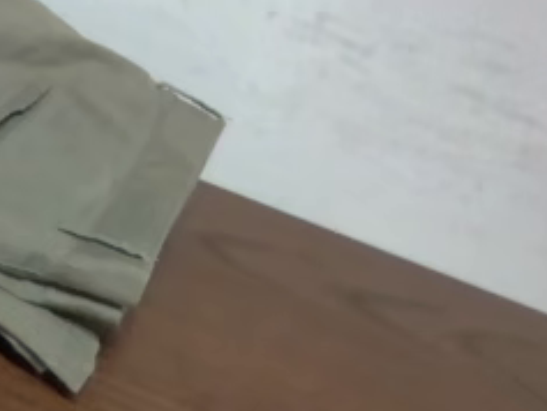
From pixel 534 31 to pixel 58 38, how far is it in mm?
328

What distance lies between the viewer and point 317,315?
50.0cm

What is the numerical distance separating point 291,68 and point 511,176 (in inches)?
7.43

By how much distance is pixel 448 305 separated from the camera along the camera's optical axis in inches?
23.62

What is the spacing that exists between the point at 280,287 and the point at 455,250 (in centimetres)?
19.4

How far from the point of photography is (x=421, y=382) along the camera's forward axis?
0.486 metres

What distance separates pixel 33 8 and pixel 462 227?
1.218 feet

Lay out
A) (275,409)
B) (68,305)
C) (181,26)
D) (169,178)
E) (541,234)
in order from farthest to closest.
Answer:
(541,234)
(181,26)
(169,178)
(275,409)
(68,305)

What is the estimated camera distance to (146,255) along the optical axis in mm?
369

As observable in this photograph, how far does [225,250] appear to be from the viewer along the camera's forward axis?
0.519m

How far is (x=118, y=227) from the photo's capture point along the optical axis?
0.379 m

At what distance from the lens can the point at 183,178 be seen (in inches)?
17.21

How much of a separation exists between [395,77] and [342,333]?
197 mm

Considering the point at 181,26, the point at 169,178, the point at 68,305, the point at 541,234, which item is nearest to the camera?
the point at 68,305

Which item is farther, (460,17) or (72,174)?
(460,17)

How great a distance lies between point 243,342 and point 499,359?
0.217 m

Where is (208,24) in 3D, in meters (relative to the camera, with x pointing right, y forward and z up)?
(-0.049, 0.550, 0.128)

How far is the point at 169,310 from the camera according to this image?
427mm

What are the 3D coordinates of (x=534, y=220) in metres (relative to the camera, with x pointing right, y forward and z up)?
(0.197, 0.637, -0.014)

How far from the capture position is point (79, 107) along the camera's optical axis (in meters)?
0.434

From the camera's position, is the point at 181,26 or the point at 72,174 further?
the point at 181,26

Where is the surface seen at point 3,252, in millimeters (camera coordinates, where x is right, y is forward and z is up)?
(-117, 311, -20)
